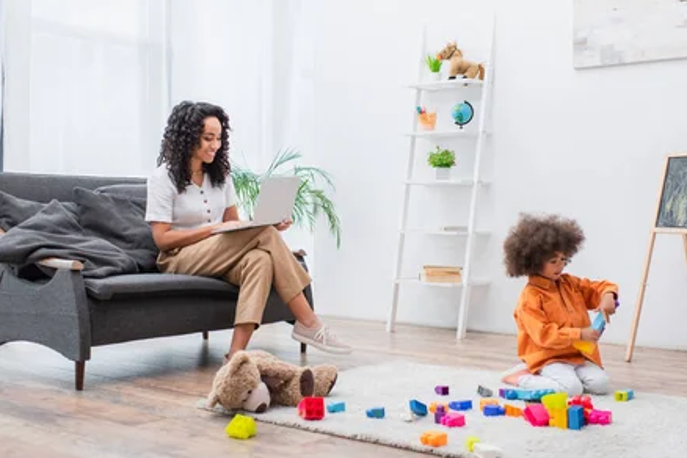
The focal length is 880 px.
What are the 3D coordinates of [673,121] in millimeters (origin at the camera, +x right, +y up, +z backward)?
(1575, 513, -4169)

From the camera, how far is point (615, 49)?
4314 millimetres

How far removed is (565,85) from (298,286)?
1897mm

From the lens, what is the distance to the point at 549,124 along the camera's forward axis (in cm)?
456

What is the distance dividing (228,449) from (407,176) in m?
2.89

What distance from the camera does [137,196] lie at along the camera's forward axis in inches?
153

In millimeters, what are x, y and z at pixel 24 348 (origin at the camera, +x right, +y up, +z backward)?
(-1431, -538, -4001)

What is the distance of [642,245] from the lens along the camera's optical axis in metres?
4.25

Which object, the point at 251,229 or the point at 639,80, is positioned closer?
the point at 251,229

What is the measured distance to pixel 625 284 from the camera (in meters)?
4.31

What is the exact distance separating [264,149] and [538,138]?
5.77 ft

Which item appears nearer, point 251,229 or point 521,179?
point 251,229

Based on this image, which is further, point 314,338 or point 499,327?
point 499,327

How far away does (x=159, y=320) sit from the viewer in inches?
130

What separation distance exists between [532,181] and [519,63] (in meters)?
0.63

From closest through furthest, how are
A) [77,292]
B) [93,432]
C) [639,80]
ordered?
[93,432] < [77,292] < [639,80]

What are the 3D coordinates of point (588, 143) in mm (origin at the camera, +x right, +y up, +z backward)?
(1240, 432, -4424)

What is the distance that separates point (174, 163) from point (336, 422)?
1.50 meters

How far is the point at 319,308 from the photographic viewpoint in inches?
217

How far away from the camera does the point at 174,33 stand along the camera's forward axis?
4.92 metres

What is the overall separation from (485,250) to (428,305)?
48cm

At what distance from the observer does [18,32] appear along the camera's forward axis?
13.7 ft

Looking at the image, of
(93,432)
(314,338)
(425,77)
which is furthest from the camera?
(425,77)
